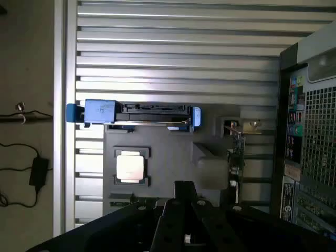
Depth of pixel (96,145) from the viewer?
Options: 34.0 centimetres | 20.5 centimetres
34.0 centimetres
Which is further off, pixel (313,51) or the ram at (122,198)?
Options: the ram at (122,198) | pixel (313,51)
the ram at (122,198)
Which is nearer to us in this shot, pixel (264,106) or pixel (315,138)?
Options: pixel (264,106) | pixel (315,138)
pixel (315,138)
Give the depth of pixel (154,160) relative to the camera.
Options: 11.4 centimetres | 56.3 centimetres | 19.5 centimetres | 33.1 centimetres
33.1 centimetres
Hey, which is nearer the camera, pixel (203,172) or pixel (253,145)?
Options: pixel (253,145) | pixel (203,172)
pixel (203,172)
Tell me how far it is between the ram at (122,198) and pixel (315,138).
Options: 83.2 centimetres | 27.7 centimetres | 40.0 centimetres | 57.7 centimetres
27.7 centimetres
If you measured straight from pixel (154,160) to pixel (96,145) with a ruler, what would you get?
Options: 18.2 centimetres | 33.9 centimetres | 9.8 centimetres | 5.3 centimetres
9.8 centimetres
